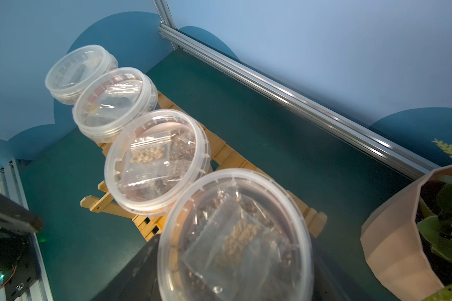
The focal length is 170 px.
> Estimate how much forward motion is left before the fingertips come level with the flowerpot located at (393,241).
3.9 inches
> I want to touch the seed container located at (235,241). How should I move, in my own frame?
right 0.2 inches, then up 0.4 inches, then back 0.2 inches
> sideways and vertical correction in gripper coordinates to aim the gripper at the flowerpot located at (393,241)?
right 9.2 inches, then down 5.2 inches
